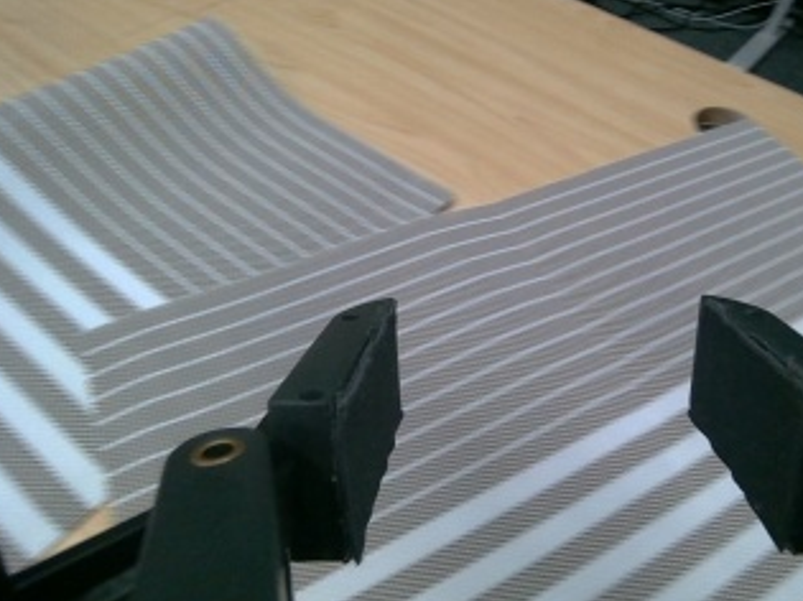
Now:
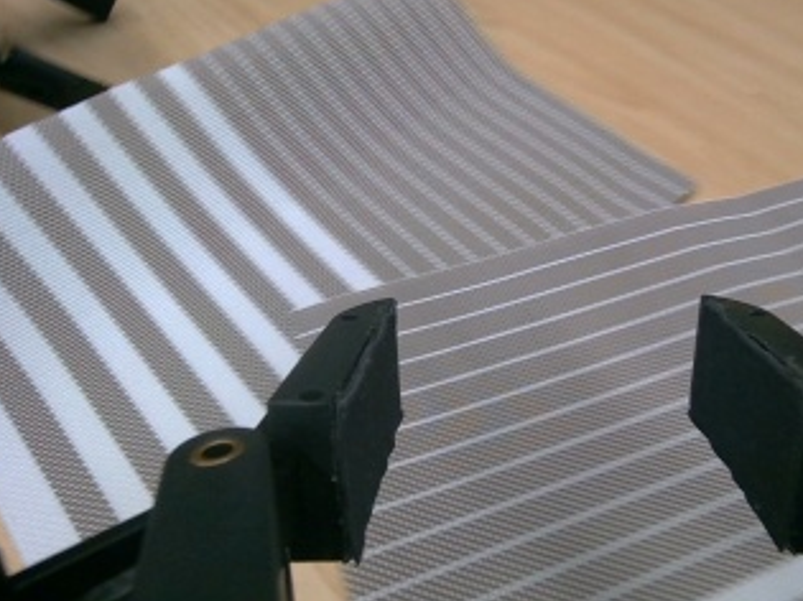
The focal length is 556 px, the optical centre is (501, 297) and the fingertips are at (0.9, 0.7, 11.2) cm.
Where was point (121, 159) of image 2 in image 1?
out of view
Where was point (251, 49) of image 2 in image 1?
[38, 102]
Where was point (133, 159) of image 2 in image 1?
out of view
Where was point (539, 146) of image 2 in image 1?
[321, 172]
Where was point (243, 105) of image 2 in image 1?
[33, 153]
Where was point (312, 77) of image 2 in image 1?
[105, 125]
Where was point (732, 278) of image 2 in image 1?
[475, 271]
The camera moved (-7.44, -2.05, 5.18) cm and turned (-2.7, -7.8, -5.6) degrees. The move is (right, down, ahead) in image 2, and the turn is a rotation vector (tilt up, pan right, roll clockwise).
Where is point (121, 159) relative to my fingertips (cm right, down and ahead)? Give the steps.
Same point in image 1: out of view, so can't triangulate
Estimated depth ≈ 25.1 cm
Right of the camera ≈ -17.4 cm
Down from the camera ≈ -6.3 cm
Offset = (right, down, depth) - fingertips = (-17.4, -6.3, 25.1) - (0.9, 0.7, 11.2) = (-18.3, -7.0, 13.9) cm
Is that point where the fingertips would close? no
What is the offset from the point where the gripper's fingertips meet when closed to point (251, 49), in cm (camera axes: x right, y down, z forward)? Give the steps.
Same point in image 1: (38, 102)
Lens distortion: small
Corrected for the turn = (38, 102) rotated by (2.7, 7.8, 5.6) degrees = (167, 54)
Parallax in x = 167 - 251 = -84 px
Pixels from centre = 167 - 501 = -334 px
Depth = (focal length × move right - pixels from centre × move ahead) / parallax = (556 × (-7.44) - (-334) × 5.18) / (-84) = (-4136.64 - (-1730.12)) / (-84) = -2406.52 / (-84) = 28.6 cm
Right of the camera = (x - centre x) × depth / focal length = (251 - 501) × 28.6 / 556 = -12.9 cm
Down from the camera = (y - centre y) × depth / focal length = (49 - 297) × 28.6 / 556 = -12.8 cm
Offset = (right, down, depth) - fingertips = (-12.9, -12.8, 28.6) - (0.9, 0.7, 11.2) = (-13.8, -13.5, 17.4) cm
Is that point where the fingertips would close? no
